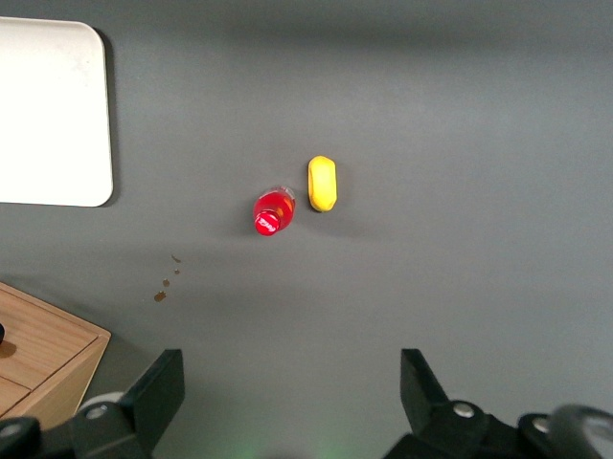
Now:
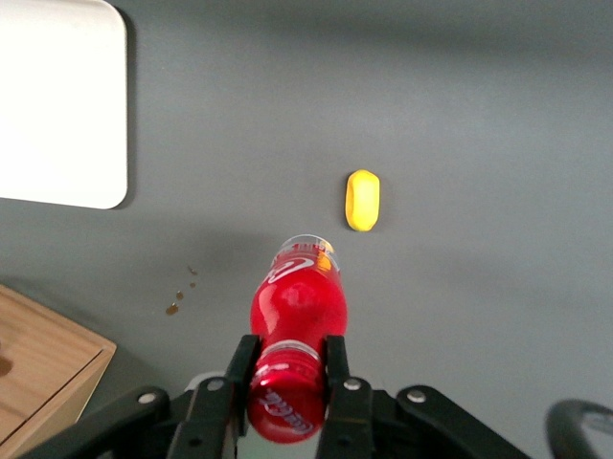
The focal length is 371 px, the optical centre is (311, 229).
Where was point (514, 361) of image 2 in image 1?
[476, 324]
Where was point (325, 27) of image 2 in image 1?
[277, 33]
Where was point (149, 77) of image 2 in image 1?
[127, 87]
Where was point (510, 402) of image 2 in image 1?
[476, 363]
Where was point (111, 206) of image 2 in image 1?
[99, 203]
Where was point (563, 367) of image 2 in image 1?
[521, 327]
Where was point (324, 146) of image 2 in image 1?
[285, 138]
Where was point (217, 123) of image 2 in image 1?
[189, 124]
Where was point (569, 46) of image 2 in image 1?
[492, 37]
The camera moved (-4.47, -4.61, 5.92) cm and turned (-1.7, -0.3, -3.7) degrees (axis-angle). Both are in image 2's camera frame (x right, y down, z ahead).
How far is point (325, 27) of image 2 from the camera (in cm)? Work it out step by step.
In image 1: (277, 33)
Lens distortion: small
Corrected for the turn = (277, 33) rotated by (1.7, 0.3, 3.7) degrees = (292, 17)
Parallax in x = 292 - 325 = -33 px
Pixels from centre = 292 - 311 = -19 px
Depth = (focal length * move right - pixels from centre * move ahead) / parallax = (371 * (-4.47) - (-19) * 5.92) / (-33) = (-1658.37 - (-112.48)) / (-33) = -1545.89 / (-33) = 46.8 cm
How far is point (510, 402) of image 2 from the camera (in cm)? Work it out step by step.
In image 1: (476, 363)
Lens distortion: small
Corrected for the turn = (476, 363) rotated by (1.7, 0.3, 3.7) degrees = (468, 361)
Parallax in x = 468 - 510 = -42 px
Pixels from centre = 468 - 311 = 157 px
Depth = (focal length * move right - pixels from centre * move ahead) / parallax = (371 * (-4.47) - 157 * 5.92) / (-42) = (-1658.37 - 929.44) / (-42) = -2587.81 / (-42) = 61.6 cm
